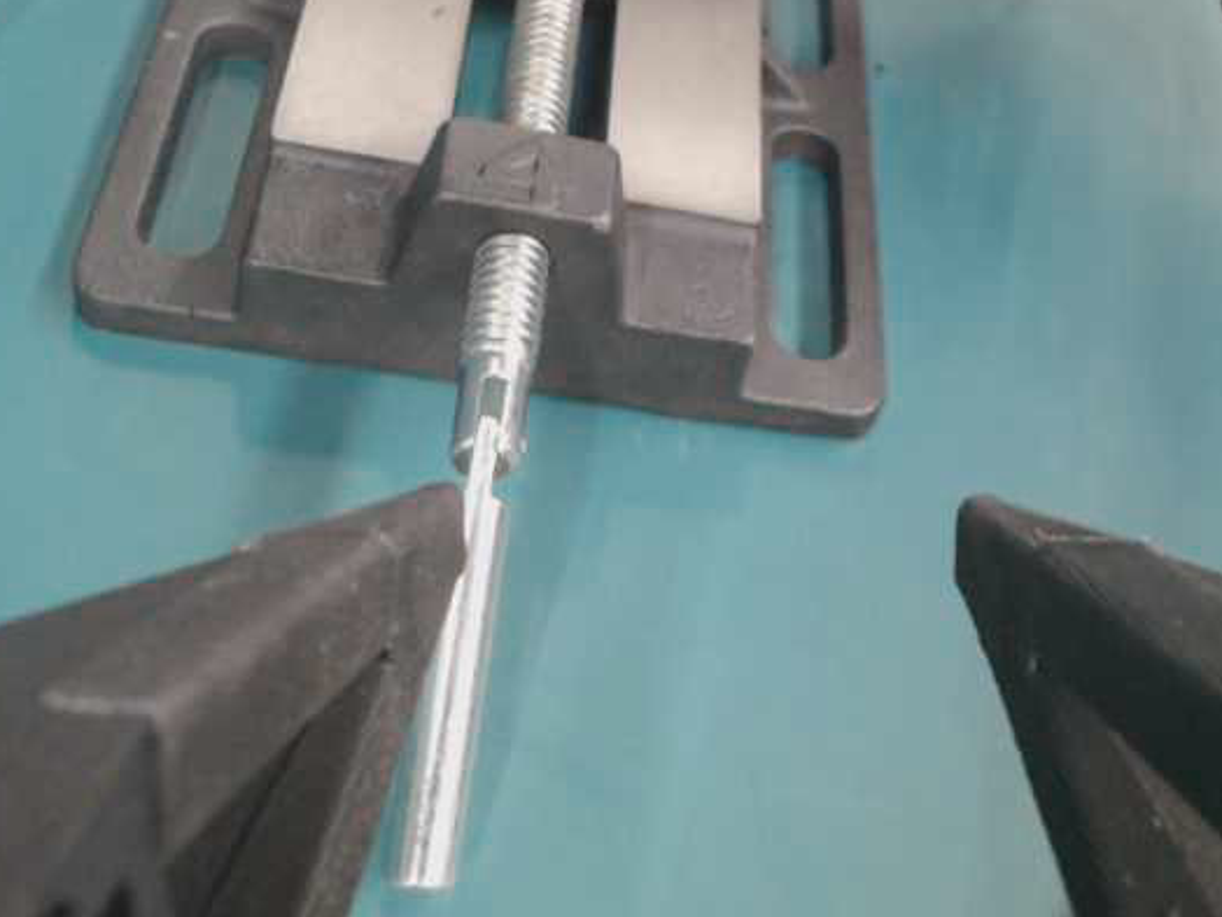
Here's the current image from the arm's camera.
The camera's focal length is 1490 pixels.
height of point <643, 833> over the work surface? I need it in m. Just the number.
0.000
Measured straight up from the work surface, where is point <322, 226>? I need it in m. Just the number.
0.026
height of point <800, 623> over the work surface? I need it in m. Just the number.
0.000
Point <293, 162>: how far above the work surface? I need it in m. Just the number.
0.027
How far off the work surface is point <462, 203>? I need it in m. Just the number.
0.048
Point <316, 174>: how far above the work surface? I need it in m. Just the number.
0.027
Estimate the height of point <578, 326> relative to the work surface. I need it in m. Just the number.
0.023
